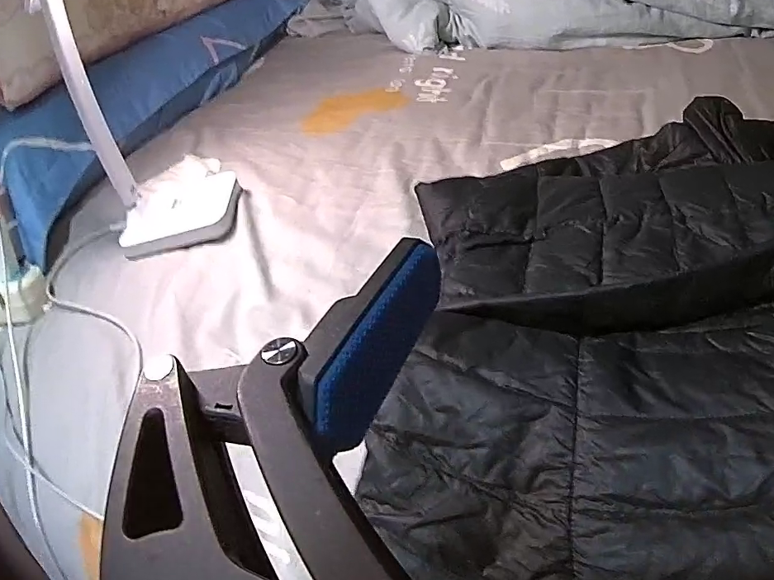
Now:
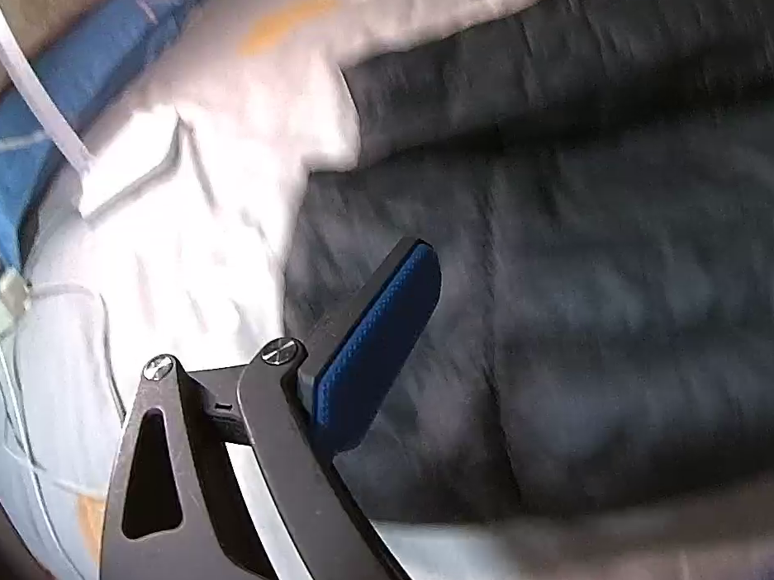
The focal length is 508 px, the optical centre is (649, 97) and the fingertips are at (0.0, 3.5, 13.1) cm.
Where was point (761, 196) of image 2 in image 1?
out of view
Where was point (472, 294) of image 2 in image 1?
[554, 453]
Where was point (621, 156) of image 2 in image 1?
[690, 339]
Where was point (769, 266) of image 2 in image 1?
out of view
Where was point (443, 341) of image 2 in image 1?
[527, 490]
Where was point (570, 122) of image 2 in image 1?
[648, 305]
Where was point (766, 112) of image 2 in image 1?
out of view
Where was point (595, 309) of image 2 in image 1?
[662, 478]
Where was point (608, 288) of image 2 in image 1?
[674, 460]
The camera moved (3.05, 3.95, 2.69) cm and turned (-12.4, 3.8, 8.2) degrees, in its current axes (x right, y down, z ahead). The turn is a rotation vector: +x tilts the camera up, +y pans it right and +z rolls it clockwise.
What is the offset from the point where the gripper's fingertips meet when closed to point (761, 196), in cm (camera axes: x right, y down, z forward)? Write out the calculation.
Match in image 1: out of view, so can't triangulate
Depth by eye ≈ 18.8 cm
Right of the camera ≈ 4.3 cm
Down from the camera ≈ 3.8 cm
From the fingertips = (right, down, depth) - fingertips = (4.3, 3.8, 18.8) - (0.0, 3.5, 13.1) = (4.3, 0.3, 5.7) cm
Between the fingers? no
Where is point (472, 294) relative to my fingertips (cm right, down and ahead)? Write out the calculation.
Match in image 1: (554, 453)
Lens distortion: too large to triangulate
Depth by eye ≈ 15.8 cm
Right of the camera ≈ -6.1 cm
Down from the camera ≈ 6.8 cm
From the fingertips = (right, down, depth) - fingertips = (-6.1, 6.8, 15.8) - (0.0, 3.5, 13.1) = (-6.1, 3.3, 2.7) cm
Between the fingers? no
